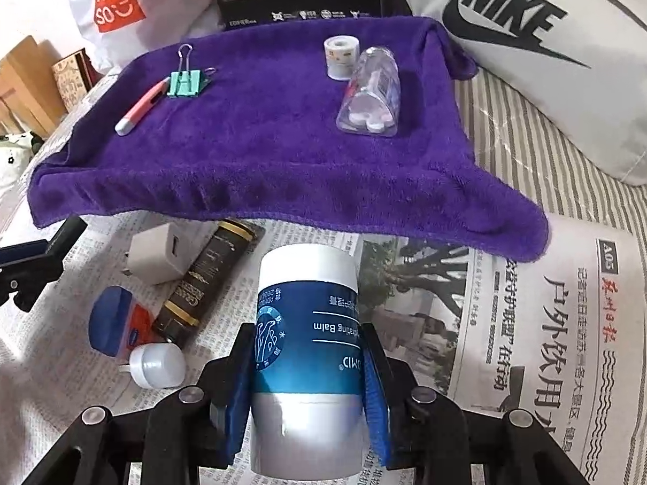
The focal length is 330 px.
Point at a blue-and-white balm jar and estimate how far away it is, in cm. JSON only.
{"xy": [307, 381], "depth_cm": 8.6}
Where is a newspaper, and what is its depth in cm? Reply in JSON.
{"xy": [421, 304], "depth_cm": 14.9}
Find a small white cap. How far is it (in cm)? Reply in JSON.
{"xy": [156, 366], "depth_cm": 13.6}
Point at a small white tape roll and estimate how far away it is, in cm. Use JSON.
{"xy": [340, 48], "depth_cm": 22.5}
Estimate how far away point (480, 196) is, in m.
0.135
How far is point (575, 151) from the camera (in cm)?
18.0
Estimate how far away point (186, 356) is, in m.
0.157
